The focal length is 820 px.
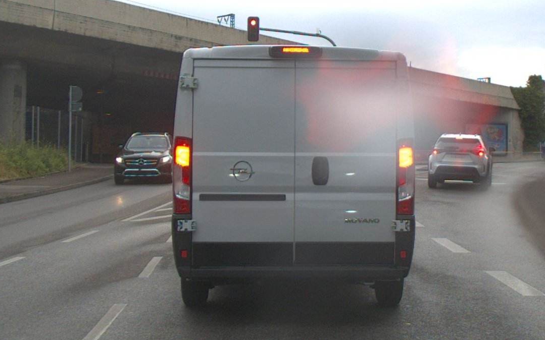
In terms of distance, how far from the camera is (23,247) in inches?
454

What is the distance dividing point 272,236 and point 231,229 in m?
0.34

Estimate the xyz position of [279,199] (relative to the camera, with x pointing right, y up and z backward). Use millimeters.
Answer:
(55, -229, -6674)

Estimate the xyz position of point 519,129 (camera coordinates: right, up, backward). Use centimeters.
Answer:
(2217, 345, -7201)

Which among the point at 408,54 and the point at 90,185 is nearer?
the point at 408,54

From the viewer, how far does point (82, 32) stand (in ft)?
119

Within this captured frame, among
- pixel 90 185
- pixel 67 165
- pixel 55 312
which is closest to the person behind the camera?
pixel 55 312

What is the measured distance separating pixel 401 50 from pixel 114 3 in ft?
106

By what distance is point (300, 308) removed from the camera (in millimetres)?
6490

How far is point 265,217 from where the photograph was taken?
6.67m

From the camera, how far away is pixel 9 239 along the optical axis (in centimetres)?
1237

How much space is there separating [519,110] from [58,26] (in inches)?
1902

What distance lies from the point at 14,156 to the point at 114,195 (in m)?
7.35

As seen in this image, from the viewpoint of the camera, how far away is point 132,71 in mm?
41579

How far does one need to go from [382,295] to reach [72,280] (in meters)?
3.81

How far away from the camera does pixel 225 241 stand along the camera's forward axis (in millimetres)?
6678

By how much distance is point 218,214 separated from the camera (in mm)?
6694

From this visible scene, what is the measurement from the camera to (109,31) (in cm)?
3723

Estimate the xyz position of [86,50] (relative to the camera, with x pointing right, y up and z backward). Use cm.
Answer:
(-888, 546, -3933)

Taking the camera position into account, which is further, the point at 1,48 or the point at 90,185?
the point at 1,48

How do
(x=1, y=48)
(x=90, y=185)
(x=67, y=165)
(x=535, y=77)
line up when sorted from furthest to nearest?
1. (x=535, y=77)
2. (x=1, y=48)
3. (x=67, y=165)
4. (x=90, y=185)

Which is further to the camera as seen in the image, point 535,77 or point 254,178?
point 535,77

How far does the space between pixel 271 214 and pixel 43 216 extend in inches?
417
